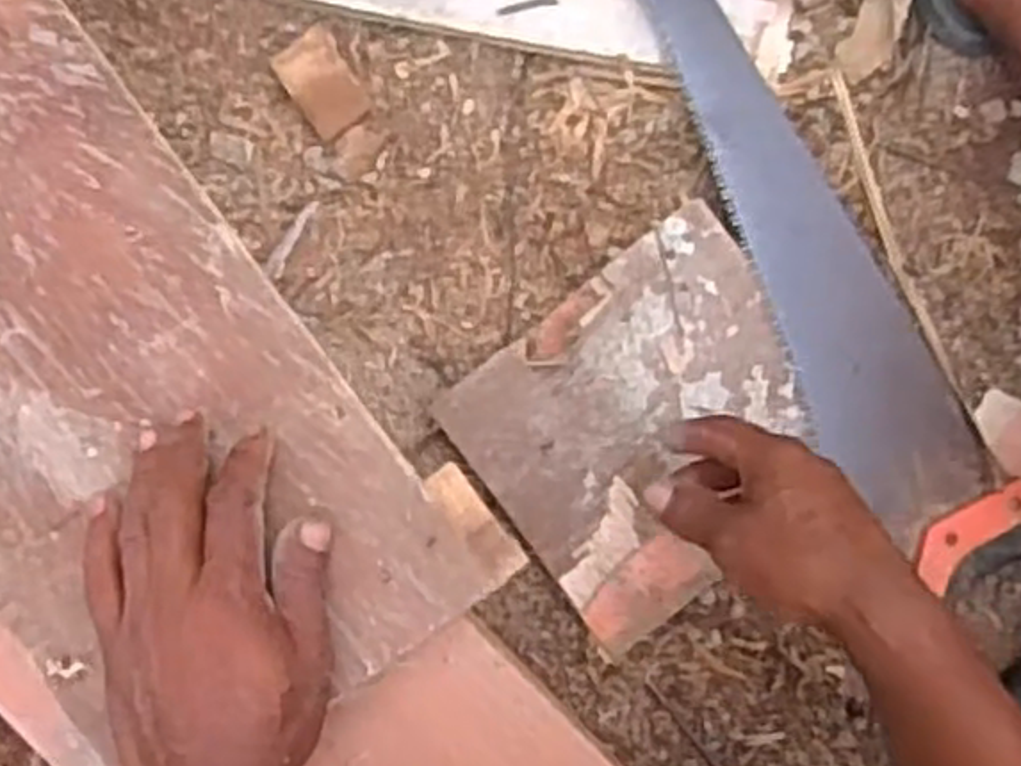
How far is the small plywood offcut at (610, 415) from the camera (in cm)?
66.8
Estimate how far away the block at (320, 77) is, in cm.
67.8
